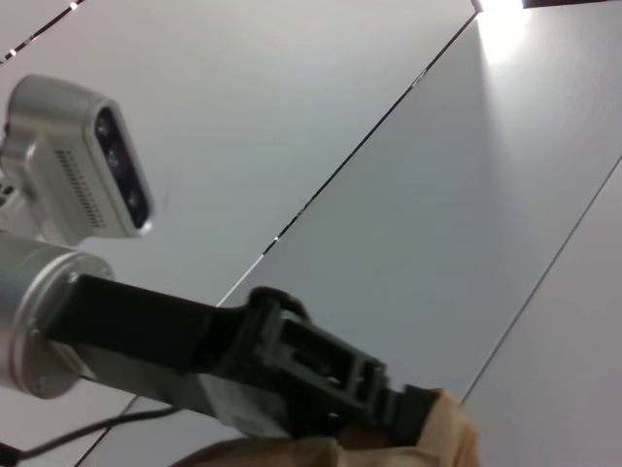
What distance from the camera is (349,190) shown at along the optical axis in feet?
2.861

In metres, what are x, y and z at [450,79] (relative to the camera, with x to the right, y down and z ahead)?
(0.217, -0.254, 0.967)

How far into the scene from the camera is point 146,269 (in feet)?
2.658

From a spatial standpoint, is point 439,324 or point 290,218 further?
point 290,218

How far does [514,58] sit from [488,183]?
290 mm

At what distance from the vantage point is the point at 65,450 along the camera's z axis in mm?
731

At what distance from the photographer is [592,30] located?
882 mm

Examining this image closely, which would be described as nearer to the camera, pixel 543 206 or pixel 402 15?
pixel 543 206

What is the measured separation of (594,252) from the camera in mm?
597

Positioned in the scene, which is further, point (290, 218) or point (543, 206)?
point (290, 218)

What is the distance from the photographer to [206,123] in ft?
2.674

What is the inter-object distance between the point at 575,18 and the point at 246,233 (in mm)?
609

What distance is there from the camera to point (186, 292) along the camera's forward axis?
2.768 feet

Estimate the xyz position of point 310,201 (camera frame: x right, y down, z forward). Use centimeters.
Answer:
(-1.1, -5.1, 91.3)

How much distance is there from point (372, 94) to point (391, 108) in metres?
0.049

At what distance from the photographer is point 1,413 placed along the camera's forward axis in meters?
0.718

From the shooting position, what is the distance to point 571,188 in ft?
2.207

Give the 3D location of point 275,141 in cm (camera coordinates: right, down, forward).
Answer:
(-6.3, -13.9, 87.4)

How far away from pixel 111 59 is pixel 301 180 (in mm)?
317

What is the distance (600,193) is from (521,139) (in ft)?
0.504

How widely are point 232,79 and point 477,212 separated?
381 millimetres
